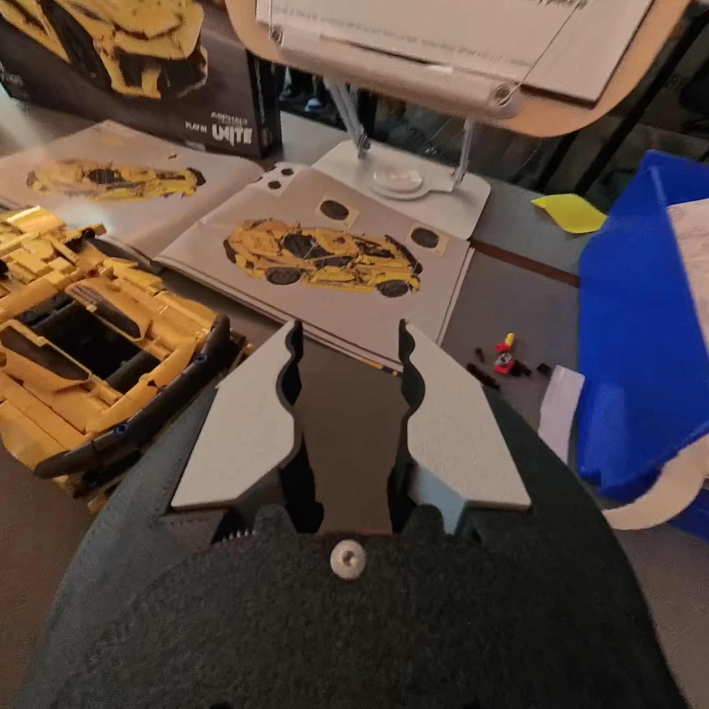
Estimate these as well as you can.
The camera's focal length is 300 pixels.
Operator: From the camera's point of view, is the blue bin seen at (644, 326) or point (682, 308) farther away?
Robot: the blue bin seen at (644, 326)
Operator: Estimate the distance from the camera to point (330, 198). (in inches)
Robot: 12.9 inches
Operator: Point (235, 514) is how far from the camera? (in inches)
Robot: 2.4 inches
Operator: How much distance separates the camera from point (497, 146)? (in inches)
Robot: 84.4 inches
Operator: Depth to point (625, 0), please. (in inches)
Robot: 7.1 inches
